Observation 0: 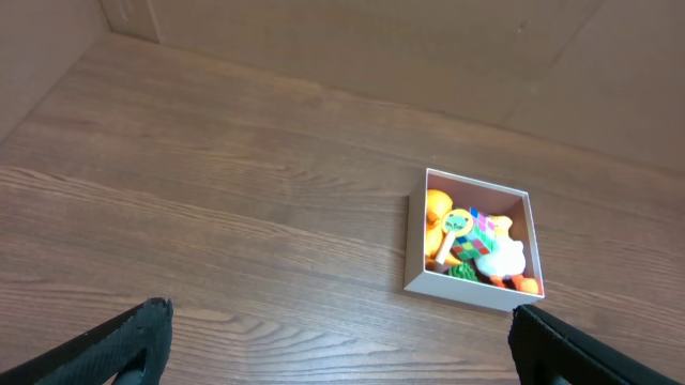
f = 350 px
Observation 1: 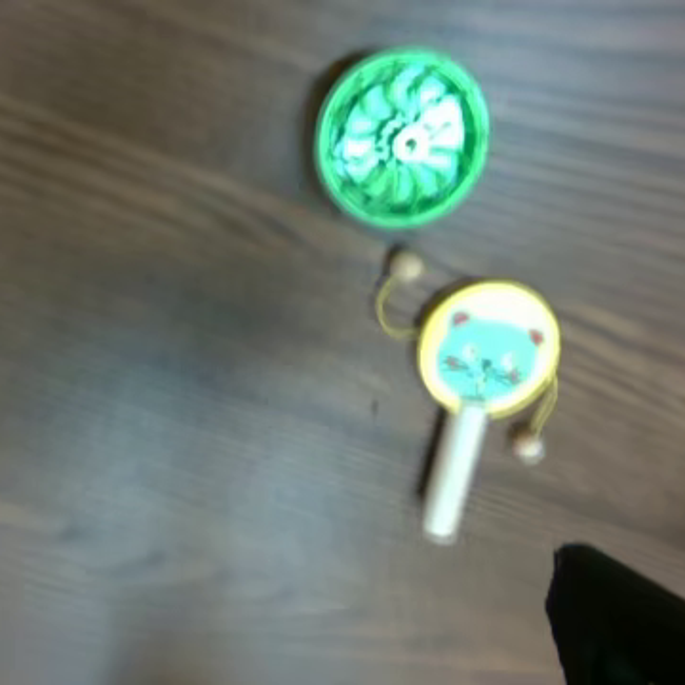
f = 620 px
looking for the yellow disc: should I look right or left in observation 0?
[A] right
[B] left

[A]

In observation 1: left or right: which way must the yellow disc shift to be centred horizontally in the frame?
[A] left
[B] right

[A]

